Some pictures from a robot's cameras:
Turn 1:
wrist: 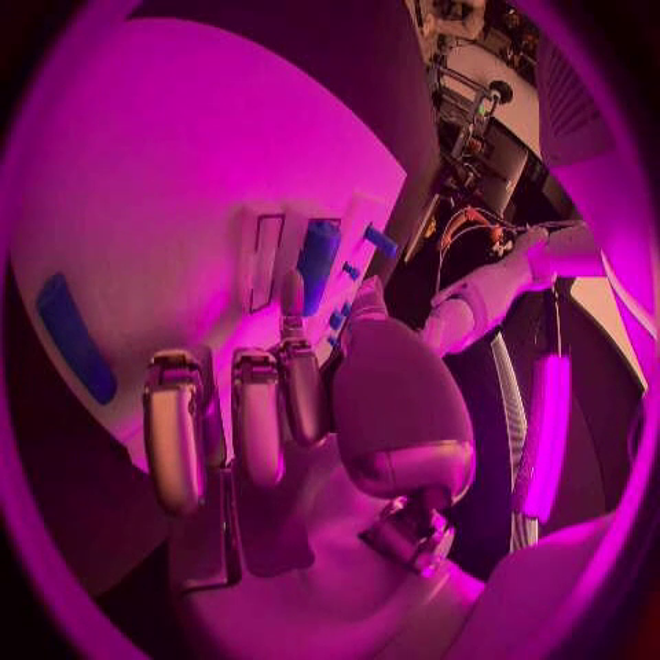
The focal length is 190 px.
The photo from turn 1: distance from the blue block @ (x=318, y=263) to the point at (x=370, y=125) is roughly 11 centimeters
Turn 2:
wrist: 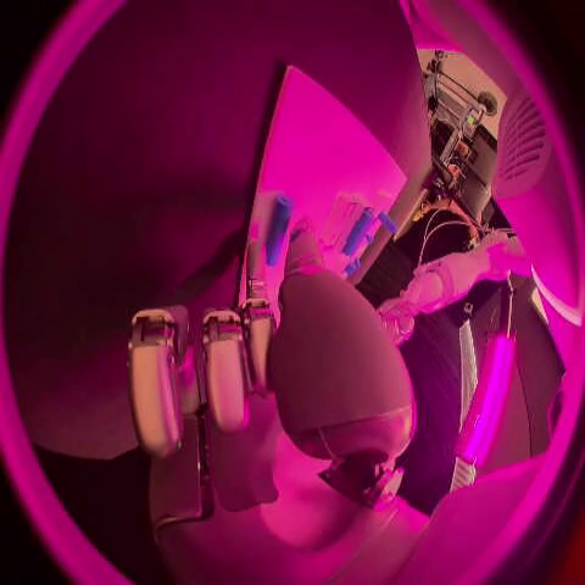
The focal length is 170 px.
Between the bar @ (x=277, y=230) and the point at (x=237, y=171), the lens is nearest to the point at (x=237, y=171).
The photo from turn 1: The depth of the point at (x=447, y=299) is 35 centimeters.
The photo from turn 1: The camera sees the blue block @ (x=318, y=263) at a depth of 12 centimeters.
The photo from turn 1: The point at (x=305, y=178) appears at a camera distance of 11 centimeters.
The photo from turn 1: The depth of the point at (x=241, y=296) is 12 centimeters.
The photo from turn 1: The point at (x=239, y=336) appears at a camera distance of 14 centimeters.
